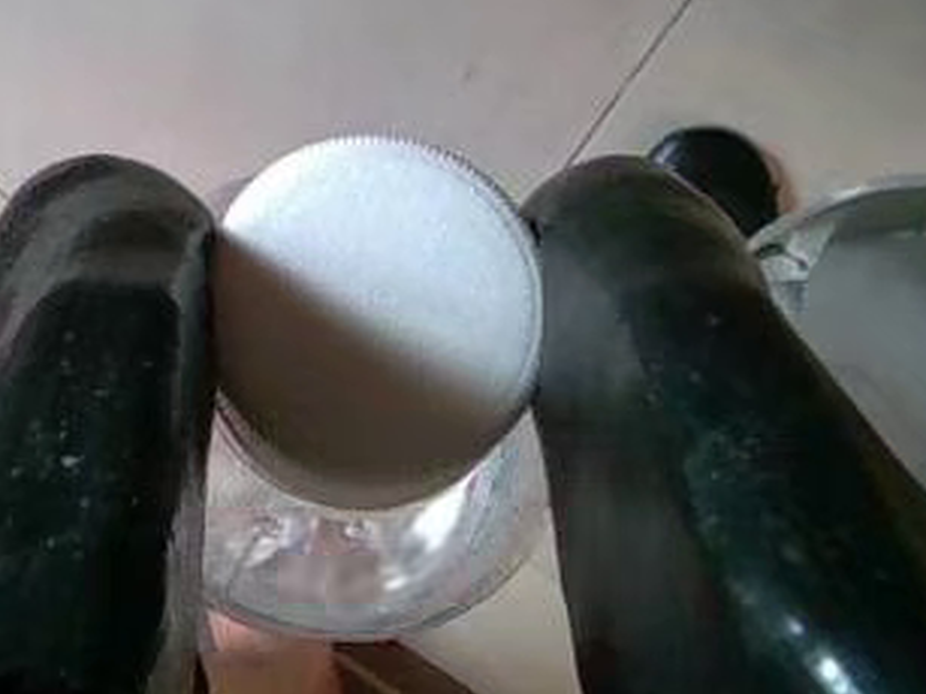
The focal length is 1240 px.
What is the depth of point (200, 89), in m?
0.669
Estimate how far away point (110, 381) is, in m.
0.065
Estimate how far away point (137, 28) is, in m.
0.671
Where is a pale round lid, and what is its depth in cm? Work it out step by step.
Pixel: (375, 276)
Edges: (377, 140), (377, 505)
Size in the image = 505 - 140 = 365 px
True size ~ 2.7 cm
Depth = focal length * true size / size in the image = 1240 * 2.7 / 365 = 9.2 cm
